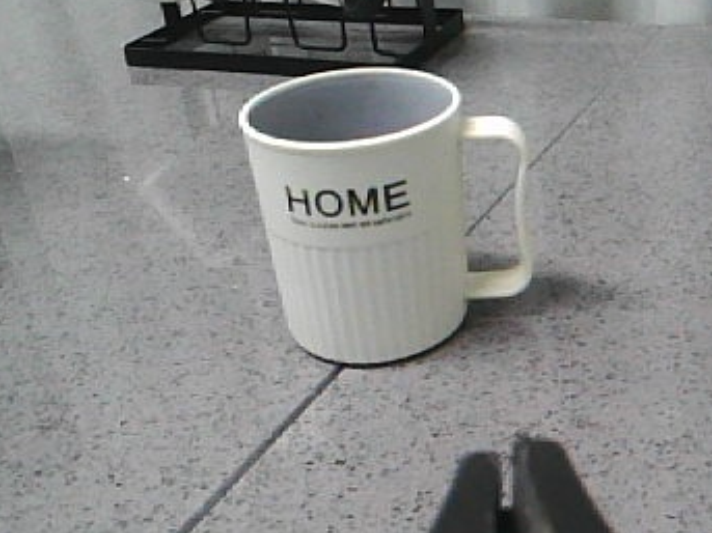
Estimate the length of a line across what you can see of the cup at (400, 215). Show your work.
Real size ≈ 11.4 cm
Opposite edges: (366, 70), (432, 346)
Size in pixels = √((432 - 366)² + (346 - 70)²) = 284 px
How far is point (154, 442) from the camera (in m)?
0.37
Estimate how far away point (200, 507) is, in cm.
33.6
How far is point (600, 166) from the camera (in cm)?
55.3
